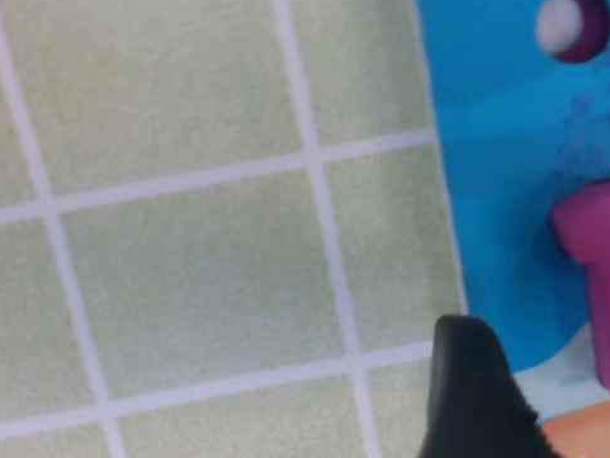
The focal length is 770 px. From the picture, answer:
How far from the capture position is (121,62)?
135 mm

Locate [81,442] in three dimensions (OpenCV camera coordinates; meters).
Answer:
(-0.043, 0.041, 0.151)

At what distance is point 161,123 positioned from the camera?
0.137 meters

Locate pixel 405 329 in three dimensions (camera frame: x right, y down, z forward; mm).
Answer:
(19, 19, 145)

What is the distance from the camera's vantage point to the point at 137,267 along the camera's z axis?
14.3cm

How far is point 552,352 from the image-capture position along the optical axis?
13.9cm

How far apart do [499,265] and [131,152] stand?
0.224 ft

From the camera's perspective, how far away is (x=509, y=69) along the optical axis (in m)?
0.129

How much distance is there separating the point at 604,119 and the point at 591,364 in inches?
1.75

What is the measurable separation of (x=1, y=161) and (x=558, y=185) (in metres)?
0.098

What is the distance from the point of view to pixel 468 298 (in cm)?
13.7

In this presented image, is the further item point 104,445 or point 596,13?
point 104,445

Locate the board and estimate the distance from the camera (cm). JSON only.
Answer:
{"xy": [487, 89], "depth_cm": 12.9}

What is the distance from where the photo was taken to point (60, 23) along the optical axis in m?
0.134

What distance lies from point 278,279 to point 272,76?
3.7cm

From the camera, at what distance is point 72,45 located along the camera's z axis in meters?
0.134
